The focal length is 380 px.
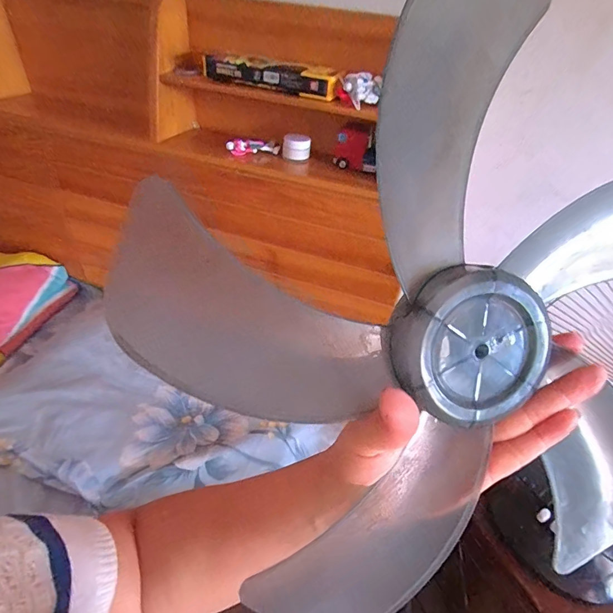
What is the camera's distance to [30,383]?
2.368ft

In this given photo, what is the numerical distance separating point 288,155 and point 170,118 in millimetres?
283

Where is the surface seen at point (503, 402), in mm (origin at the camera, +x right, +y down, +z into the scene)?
(105, 51, 203)

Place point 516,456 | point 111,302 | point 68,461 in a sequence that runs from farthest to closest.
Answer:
point 111,302 > point 68,461 > point 516,456

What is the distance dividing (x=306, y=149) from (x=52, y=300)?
728mm

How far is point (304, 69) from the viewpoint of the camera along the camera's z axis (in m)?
0.659

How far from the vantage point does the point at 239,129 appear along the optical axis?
3.009 ft

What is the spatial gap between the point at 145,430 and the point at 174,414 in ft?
0.180

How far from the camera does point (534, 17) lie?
185 mm

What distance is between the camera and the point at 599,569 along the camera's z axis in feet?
1.592

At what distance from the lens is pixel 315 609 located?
210 mm

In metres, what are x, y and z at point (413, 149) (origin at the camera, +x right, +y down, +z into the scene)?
(0.052, -0.076, 0.185)

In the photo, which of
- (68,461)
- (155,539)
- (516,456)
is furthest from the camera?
(68,461)

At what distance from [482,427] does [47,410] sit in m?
0.735

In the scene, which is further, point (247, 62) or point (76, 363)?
point (76, 363)

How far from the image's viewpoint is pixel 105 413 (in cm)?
68.1

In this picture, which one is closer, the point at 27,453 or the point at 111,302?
the point at 27,453

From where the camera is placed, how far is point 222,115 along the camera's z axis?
868 mm

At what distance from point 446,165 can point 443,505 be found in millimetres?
188

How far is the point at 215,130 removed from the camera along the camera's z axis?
2.919ft

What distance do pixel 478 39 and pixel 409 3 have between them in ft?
0.144

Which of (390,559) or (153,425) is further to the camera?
(153,425)

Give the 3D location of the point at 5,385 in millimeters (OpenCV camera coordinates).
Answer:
(-576, 152, 731)
